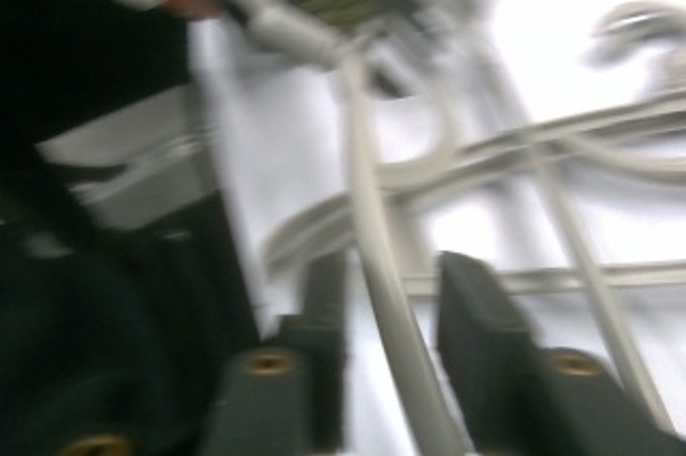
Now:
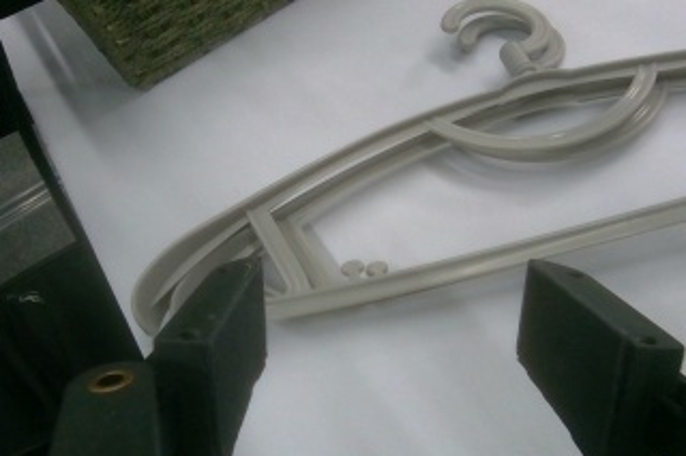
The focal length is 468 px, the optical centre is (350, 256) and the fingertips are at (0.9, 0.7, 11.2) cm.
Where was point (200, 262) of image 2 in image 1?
[317, 233]
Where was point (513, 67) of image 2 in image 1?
[666, 79]
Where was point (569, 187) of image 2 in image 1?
out of view
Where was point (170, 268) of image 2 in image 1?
[292, 234]
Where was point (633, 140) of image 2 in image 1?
out of view
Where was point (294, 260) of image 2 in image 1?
[399, 244]
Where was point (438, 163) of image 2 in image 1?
[563, 171]
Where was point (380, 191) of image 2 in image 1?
[495, 191]
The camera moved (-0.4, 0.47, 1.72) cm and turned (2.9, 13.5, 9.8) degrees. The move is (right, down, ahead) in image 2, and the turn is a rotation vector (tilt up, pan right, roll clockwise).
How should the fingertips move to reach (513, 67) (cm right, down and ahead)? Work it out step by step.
In image 1: (666, 79)
Lens distortion: small
Without the rotation = (666, 79) rotated by (-2.9, -13.5, -9.8) degrees = (495, 87)
Shift in y = 87 - 67 = 20 px
Pixels from centre = 87 - 256 = -169 px
Depth = (focal length × move down - pixels from centre × move ahead) / shift = (468 × 0.47 - (-169) × 1.72) / 20 = (219.96 - (-290.68)) / 20 = 510.64 / 20 = 25.5 cm
Right of the camera = (x - centre x) × depth / focal length = (513 - 350) × 25.5 / 468 = 8.9 cm
Down from the camera = (y - centre y) × depth / focal length = (67 - 256) × 25.5 / 468 = -10.3 cm
Offset = (right, down, depth) - fingertips = (8.9, -10.3, 25.5) - (0.9, 0.7, 11.2) = (8.0, -11.0, 14.3) cm
Between the fingers? no
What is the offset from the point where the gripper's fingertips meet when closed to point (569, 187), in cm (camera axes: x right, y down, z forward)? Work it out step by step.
In image 1: out of view, so can't triangulate
Depth by eye ≈ 23.3 cm
Right of the camera = (x - centre x) × depth / focal length = (569 - 350) × 23.3 / 468 = 10.9 cm
Down from the camera = (y - centre y) × depth / focal length = (187 - 256) × 23.3 / 468 = -3.4 cm
Offset = (right, down, depth) - fingertips = (10.9, -3.4, 23.3) - (0.9, 0.7, 11.2) = (10.0, -4.1, 12.1) cm
Between the fingers? no
